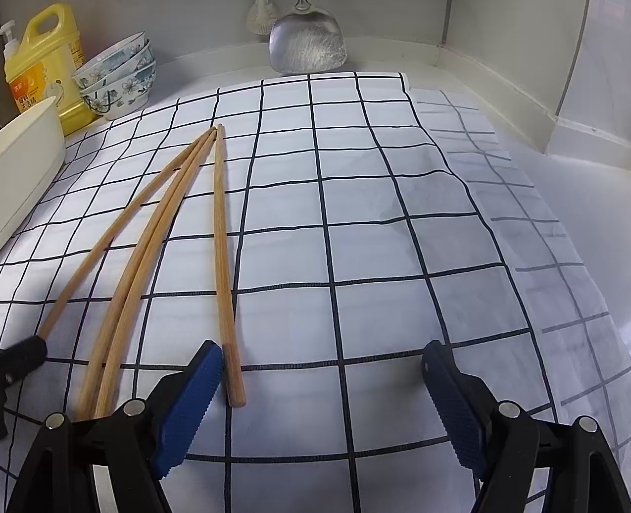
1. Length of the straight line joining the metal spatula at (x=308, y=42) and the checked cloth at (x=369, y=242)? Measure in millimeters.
289
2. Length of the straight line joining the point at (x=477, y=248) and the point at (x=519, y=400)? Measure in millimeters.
85
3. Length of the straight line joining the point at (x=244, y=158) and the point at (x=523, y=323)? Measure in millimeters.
211
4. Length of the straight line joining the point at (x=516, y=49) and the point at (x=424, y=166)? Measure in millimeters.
243
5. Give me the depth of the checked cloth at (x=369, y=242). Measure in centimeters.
15.9
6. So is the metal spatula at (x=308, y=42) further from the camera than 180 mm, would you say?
Yes
